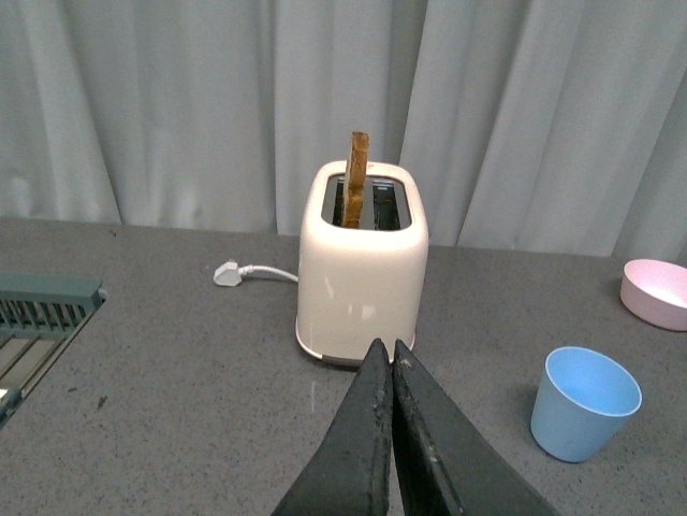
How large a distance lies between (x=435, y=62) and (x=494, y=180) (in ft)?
0.630

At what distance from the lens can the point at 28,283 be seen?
1.874 ft

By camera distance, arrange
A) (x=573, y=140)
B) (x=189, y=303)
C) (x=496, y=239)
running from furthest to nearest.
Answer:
(x=496, y=239) > (x=573, y=140) > (x=189, y=303)

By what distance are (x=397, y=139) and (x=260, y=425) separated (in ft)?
1.497

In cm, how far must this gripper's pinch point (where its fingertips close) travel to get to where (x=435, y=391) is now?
2.5

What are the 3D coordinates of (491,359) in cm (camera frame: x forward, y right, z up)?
(50.7, 17.6, -11.3)

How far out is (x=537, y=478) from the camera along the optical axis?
14.95 inches

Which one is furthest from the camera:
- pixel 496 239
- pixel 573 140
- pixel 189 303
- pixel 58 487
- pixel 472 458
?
pixel 496 239

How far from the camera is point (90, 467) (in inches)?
14.42

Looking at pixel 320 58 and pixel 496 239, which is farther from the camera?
pixel 496 239

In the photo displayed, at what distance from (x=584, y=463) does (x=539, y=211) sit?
41.1cm

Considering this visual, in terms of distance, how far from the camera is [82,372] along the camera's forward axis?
45.6 centimetres

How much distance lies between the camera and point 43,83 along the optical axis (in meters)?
0.610

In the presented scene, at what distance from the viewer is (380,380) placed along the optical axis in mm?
81

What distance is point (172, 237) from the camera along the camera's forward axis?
2.333 feet

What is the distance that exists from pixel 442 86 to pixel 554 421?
44.3 cm

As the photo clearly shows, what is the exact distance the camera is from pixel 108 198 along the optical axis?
716 millimetres

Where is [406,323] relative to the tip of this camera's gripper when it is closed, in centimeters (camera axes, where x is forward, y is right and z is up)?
(35.1, 5.7, -4.3)

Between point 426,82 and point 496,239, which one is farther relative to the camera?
point 496,239

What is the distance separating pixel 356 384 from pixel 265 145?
2.096 feet

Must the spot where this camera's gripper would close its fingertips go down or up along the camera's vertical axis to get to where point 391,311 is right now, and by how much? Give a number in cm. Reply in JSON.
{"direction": "down", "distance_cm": 2.9}

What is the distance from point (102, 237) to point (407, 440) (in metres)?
0.751

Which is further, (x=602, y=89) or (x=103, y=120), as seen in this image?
(x=103, y=120)

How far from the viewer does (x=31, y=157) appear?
27.09 inches

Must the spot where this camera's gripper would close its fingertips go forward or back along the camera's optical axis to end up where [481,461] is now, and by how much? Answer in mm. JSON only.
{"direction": "back", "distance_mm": 39}

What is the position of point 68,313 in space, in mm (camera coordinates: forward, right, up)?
(581, -376, -67)

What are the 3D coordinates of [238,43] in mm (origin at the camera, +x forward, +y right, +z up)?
(588, -144, 304)
